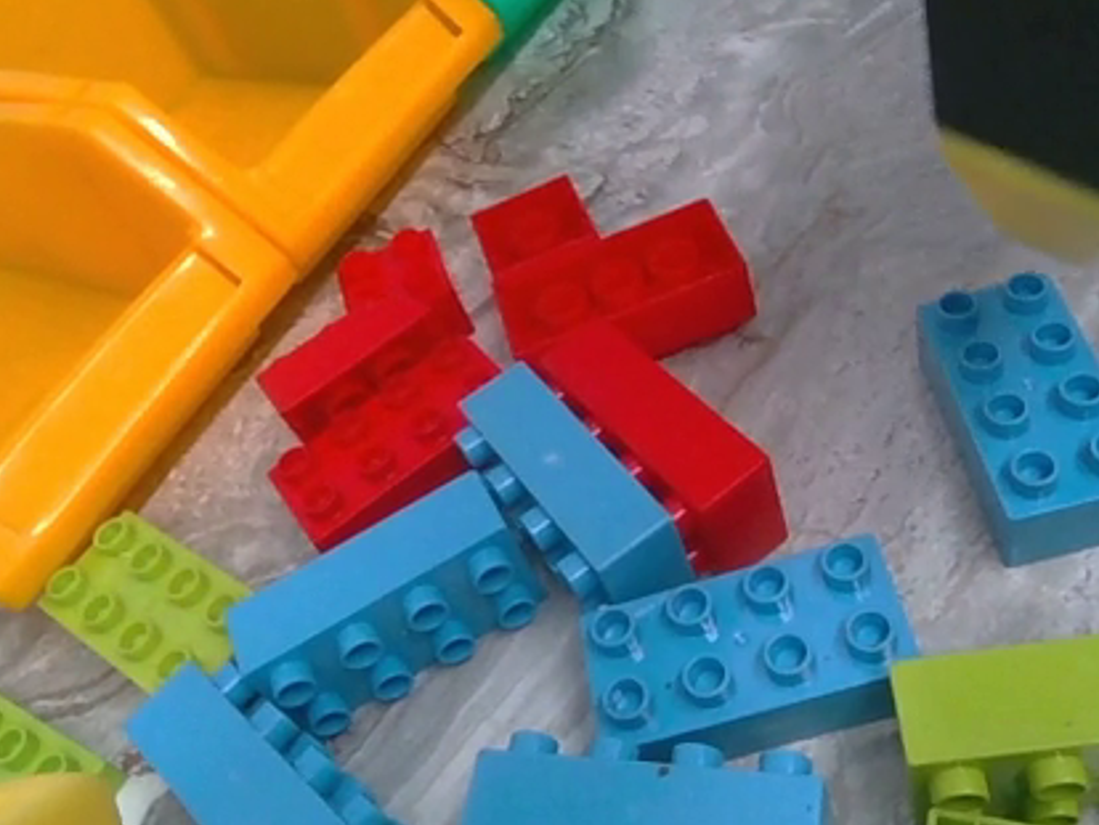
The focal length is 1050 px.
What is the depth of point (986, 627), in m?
0.215
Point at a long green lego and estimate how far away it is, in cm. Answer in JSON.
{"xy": [1031, 733], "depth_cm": 16.9}
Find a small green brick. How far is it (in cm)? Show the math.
Pixel: (142, 600)
Opposite edges: (108, 662), (190, 551)
Size in pixels = sqrt((190 - 108)**2 + (662 - 551)**2) = 138 px
Physical size ~ 3.1 cm
Depth = focal length * physical size / size in pixels = 1050 * 3.1 / 138 = 23.6 cm
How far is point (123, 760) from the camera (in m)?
0.248
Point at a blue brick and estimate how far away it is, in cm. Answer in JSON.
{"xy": [1068, 481], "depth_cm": 21.0}
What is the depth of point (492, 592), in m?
0.228
